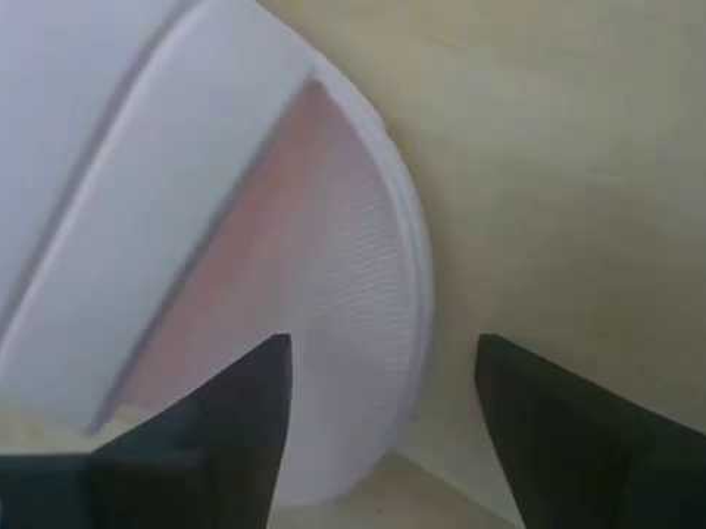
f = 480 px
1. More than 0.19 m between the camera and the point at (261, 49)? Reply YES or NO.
NO
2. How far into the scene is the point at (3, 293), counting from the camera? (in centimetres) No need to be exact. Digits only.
11
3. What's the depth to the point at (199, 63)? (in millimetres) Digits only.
91
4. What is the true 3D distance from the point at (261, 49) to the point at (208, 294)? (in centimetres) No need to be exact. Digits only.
6
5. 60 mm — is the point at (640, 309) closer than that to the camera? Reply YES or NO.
NO
